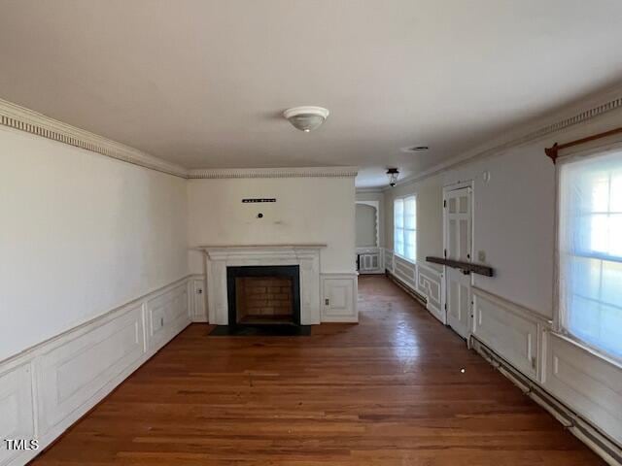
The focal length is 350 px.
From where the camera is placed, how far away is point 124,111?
236cm

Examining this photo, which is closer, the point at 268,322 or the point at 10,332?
the point at 10,332

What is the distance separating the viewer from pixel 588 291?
7.69ft

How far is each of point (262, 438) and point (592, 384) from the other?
231 cm

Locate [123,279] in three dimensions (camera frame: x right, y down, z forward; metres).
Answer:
(-1.88, 0.46, 3.48)

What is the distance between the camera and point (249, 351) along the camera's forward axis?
4.18m

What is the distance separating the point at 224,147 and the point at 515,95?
2.63 meters

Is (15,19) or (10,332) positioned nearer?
(15,19)

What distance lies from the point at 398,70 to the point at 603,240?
5.73 ft

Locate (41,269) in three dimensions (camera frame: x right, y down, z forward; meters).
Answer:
(-1.89, 0.26, 2.43)

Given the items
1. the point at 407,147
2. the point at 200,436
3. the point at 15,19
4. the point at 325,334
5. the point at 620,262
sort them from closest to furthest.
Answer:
the point at 15,19, the point at 620,262, the point at 200,436, the point at 407,147, the point at 325,334

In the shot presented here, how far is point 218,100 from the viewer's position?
2.16 metres

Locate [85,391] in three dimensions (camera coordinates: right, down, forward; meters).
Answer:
(-1.86, 1.31, 2.84)

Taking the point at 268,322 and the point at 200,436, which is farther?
the point at 268,322

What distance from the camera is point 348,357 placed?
3.92 metres

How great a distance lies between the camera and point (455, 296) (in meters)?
4.72

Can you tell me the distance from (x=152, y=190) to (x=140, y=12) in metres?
3.19

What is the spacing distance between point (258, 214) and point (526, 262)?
3552 mm

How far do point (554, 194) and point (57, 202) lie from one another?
378cm

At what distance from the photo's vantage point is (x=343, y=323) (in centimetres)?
522

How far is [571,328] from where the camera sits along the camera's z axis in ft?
8.22

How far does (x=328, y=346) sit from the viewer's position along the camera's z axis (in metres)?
4.30

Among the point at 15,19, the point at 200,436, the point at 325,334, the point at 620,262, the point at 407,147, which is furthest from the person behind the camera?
the point at 325,334
